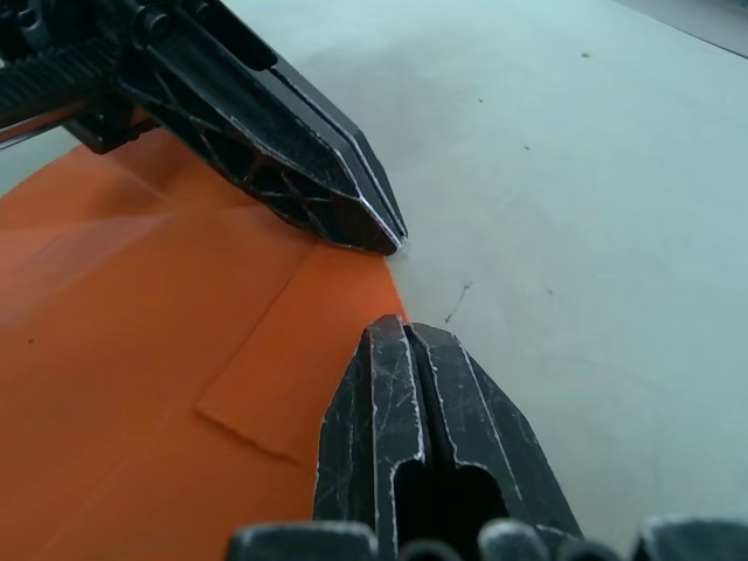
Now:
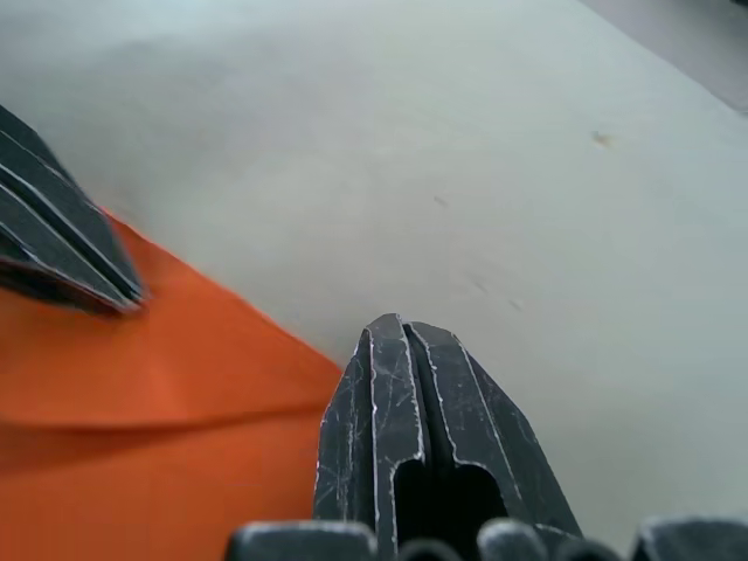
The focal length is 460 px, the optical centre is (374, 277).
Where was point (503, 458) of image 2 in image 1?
on the gripper
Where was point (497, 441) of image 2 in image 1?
on the gripper
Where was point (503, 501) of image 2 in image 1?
on the gripper
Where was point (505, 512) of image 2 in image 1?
on the gripper
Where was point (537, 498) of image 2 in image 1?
on the gripper
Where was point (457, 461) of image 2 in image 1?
on the gripper
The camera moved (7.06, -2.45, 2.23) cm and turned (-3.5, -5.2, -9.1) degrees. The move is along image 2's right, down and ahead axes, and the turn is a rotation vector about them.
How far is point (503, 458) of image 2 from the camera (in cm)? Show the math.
Match in image 1: it moves with the camera, so can't triangulate
Depth ≈ 5.9 cm
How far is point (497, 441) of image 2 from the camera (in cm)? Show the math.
Match in image 1: it moves with the camera, so can't triangulate
Depth ≈ 6.1 cm
